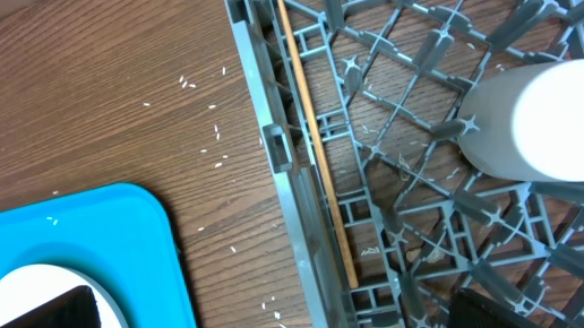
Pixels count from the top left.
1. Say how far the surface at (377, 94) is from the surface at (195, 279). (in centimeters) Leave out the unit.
23.5
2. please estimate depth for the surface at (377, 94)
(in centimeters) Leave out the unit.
30.1
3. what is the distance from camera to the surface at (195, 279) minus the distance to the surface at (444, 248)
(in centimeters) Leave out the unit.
5.6
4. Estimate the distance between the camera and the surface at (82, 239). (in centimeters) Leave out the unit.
36.2
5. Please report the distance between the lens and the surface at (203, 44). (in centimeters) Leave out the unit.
33.5
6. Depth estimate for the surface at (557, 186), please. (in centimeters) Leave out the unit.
26.1
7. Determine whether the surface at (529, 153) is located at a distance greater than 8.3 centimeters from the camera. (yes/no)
yes
